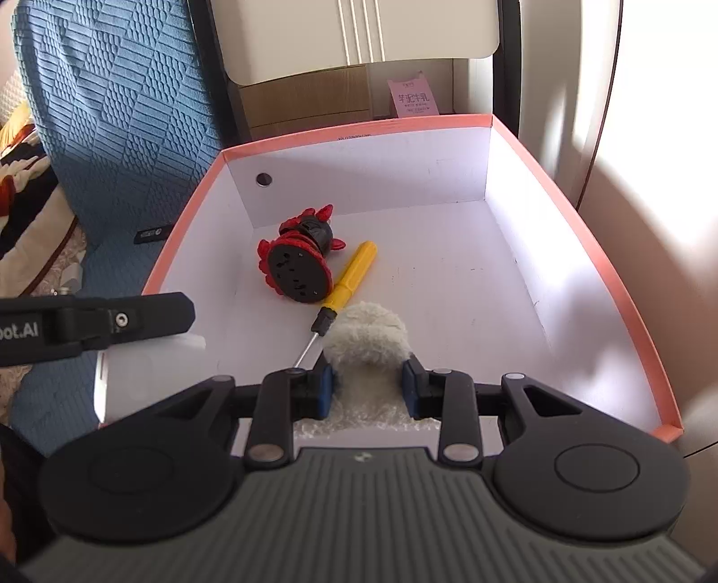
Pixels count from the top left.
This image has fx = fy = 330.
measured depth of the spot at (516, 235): 31 centimetres
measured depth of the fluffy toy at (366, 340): 12 centimetres
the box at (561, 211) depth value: 21 centimetres
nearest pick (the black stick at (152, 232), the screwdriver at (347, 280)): The screwdriver
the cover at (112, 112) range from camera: 31 centimetres
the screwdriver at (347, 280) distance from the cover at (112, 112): 40 centimetres
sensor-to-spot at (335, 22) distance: 26 centimetres
